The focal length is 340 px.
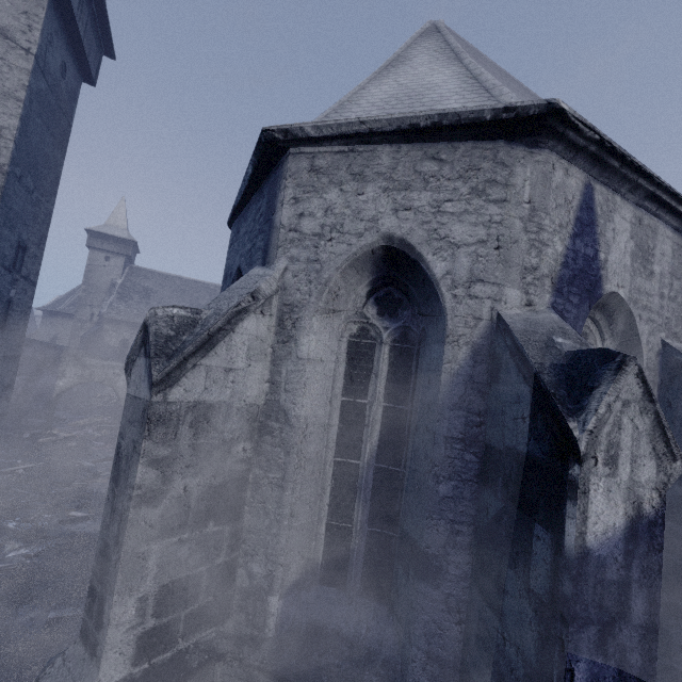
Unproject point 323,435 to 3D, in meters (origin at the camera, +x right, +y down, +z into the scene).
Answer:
(-0.19, 1.01, 3.64)

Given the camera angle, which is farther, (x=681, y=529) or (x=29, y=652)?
(x=29, y=652)

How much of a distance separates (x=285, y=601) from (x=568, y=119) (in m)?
5.29

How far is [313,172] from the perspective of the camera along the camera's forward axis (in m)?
3.70

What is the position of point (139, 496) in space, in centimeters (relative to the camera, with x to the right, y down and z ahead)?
(-162, 124, 273)

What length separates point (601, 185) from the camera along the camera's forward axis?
146 inches

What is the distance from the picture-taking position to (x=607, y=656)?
5.97ft

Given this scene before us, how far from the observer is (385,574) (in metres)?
3.51

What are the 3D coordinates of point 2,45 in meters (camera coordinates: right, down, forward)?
(-8.29, -7.25, 8.36)

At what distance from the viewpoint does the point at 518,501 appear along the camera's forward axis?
2410 mm

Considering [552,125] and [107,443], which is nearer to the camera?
[552,125]

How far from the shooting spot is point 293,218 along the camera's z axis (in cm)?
370

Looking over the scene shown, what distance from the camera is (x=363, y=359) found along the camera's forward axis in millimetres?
3848

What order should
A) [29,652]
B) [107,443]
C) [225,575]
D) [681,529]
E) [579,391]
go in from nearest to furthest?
[579,391]
[225,575]
[681,529]
[29,652]
[107,443]

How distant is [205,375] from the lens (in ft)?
10.1

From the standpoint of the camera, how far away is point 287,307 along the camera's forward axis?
3607 millimetres

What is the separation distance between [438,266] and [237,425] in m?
2.51

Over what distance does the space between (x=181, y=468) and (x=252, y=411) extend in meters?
0.81

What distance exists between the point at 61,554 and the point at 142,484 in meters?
7.65

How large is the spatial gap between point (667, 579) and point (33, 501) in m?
13.9

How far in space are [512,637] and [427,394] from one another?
182 cm

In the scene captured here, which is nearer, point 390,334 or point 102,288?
point 390,334

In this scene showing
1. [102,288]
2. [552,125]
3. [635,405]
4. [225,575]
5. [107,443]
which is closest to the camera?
[635,405]
